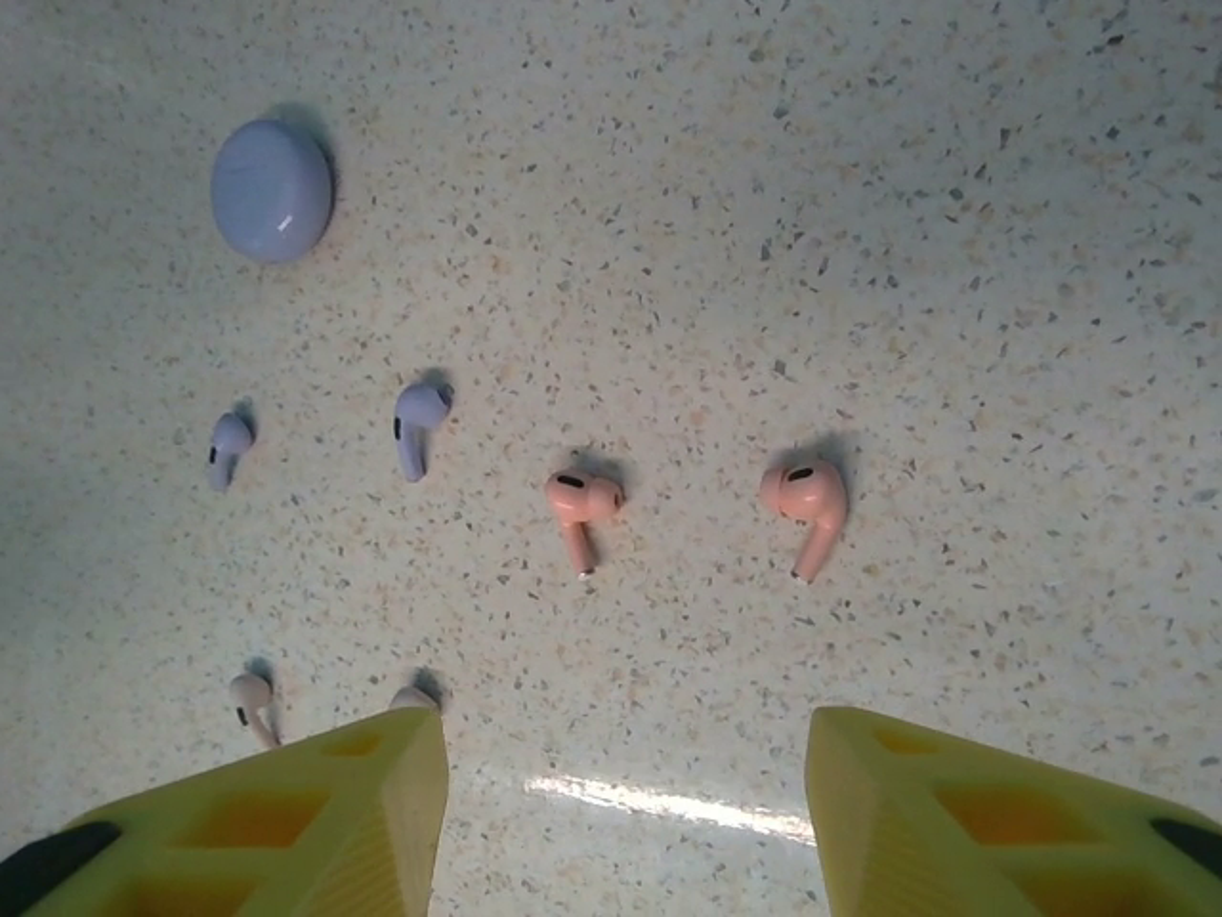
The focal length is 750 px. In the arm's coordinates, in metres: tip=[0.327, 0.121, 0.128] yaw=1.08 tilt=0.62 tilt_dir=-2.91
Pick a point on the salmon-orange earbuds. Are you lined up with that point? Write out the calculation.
Salmon-orange earbuds: pixel (583, 501)
Going straight down, the gripper lands at: (812, 590)
Offset right in the picture: about -0.062 m
Offset up in the picture: about 0.023 m
Picture right, in the arm's axes = (cos(yaw), sin(yaw)) = (cos(1.08), sin(1.08)) = (0.471, 0.882)
Picture up, in the arm's axes = (-sin(yaw), cos(yaw)) = (-0.882, 0.471)
Move = offset right * picture right + offset up * picture up = -0.062 * (0.471, 0.882) + 0.023 * (-0.882, 0.471) = (-0.049, -0.044) m
Goal = tip + move = (0.327, 0.121) + (-0.049, -0.044) = (0.278, 0.077) m
Distance to move = sqrt((-0.049)^2 + (-0.044)^2) = 0.066 m
Lined up (within 0.02 m)? 0.066 >= 0.02, so no
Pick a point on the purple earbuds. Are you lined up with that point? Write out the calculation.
Purple earbuds: pixel (417, 423)
Going straight down, the gripper lands at: (812, 590)
Offset right in the picture: about -0.124 m
Offset up in the picture: about 0.048 m
Picture right, in the arm's axes = (cos(yaw), sin(yaw)) = (cos(1.08), sin(1.08)) = (0.471, 0.882)
Picture up, in the arm's axes = (-sin(yaw), cos(yaw)) = (-0.882, 0.471)
Move = offset right * picture right + offset up * picture up = -0.124 * (0.471, 0.882) + 0.048 * (-0.882, 0.471) = (-0.101, -0.087) m
Goal = tip + move = (0.327, 0.121) + (-0.101, -0.087) = (0.226, 0.034) m
Distance to move = sqrt((-0.101)^2 + (-0.087)^2) = 0.133 m
Lined up (within 0.02 m)? 0.133 >= 0.02, so no
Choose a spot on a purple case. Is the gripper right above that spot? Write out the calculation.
Purple case: pixel (273, 188)
Going straight down, the gripper lands at: (812, 590)
Offset right in the picture: about -0.176 m
Offset up in the picture: about 0.129 m
Picture right, in the arm's axes = (cos(yaw), sin(yaw)) = (cos(1.08), sin(1.08)) = (0.471, 0.882)
Picture up, in the arm's axes = (-sin(yaw), cos(yaw)) = (-0.882, 0.471)
Move = offset right * picture right + offset up * picture up = -0.176 * (0.471, 0.882) + 0.129 * (-0.882, 0.471) = (-0.197, -0.094) m
Goal = tip + move = (0.327, 0.121) + (-0.197, -0.094) = (0.130, 0.027) m
Distance to move = sqrt((-0.197)^2 + (-0.094)^2) = 0.218 m
Lined up (within 0.02 m)? 0.218 >= 0.02, so no
